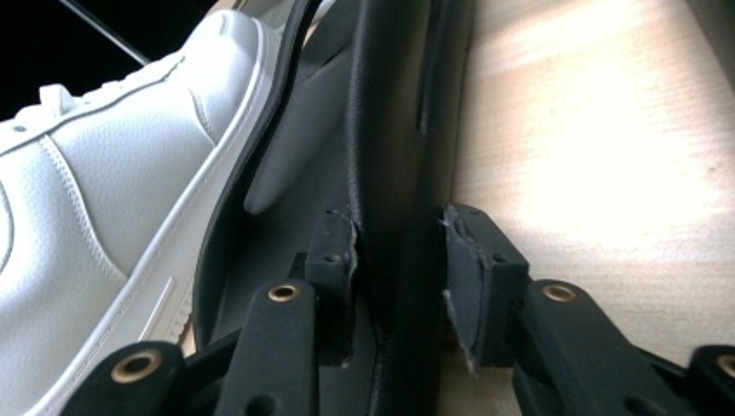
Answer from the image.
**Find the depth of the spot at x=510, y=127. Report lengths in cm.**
Its depth is about 13.2cm.

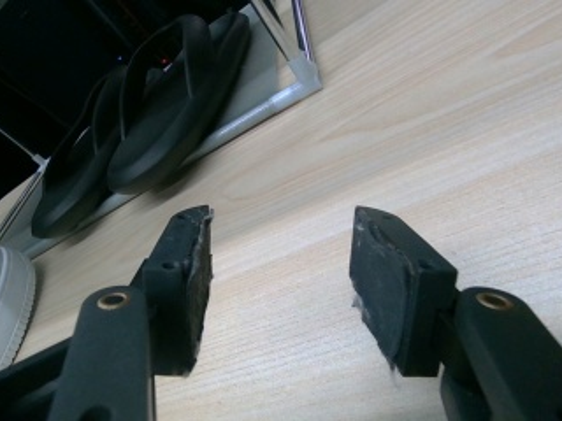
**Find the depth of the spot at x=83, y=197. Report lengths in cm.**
Its depth is about 29.8cm.

